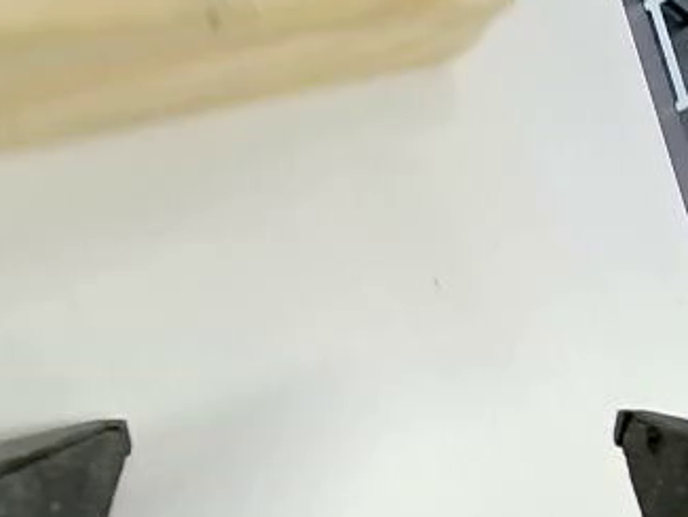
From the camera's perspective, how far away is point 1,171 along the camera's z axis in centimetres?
10.6

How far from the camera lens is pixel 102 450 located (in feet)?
0.287

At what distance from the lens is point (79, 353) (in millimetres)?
106

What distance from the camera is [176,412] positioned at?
0.113 meters

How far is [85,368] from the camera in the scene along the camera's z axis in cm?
10.6

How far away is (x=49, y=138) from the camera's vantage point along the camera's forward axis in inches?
4.38
